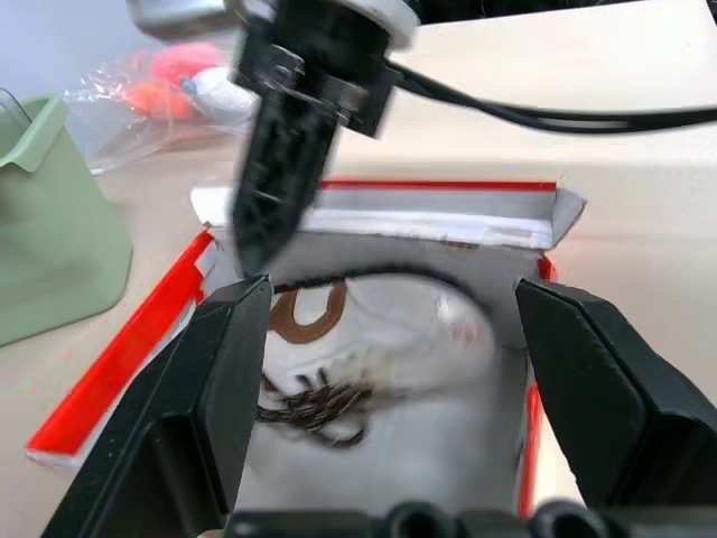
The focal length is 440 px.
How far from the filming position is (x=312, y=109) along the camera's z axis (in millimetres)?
157

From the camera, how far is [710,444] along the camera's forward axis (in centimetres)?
5.7

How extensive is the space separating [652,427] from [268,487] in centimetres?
20.2

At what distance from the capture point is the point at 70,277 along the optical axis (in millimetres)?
320

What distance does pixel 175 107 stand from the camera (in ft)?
1.656

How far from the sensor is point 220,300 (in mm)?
81

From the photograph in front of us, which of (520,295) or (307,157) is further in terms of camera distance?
(307,157)

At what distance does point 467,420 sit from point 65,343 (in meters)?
0.307

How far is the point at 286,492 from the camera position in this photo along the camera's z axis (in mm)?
217

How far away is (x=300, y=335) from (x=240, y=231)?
0.064 m

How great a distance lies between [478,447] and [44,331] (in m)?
0.337

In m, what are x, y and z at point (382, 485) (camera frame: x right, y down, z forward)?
(0.012, 0.102, 0.208)

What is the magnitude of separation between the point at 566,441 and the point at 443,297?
13.2cm

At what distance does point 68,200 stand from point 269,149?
23.4 centimetres

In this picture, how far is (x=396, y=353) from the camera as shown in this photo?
211mm

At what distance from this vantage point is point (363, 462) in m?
0.218

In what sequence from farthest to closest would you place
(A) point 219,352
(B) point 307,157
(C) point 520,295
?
(B) point 307,157
(C) point 520,295
(A) point 219,352

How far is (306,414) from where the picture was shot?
0.717ft

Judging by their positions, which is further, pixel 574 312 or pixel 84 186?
pixel 84 186

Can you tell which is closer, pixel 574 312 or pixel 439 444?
pixel 574 312

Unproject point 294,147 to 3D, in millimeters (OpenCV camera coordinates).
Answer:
(-23, -45, 164)

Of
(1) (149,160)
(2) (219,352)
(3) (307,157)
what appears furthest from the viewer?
(1) (149,160)

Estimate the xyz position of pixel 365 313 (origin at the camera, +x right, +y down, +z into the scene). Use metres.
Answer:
(0.004, 0.022, 0.221)
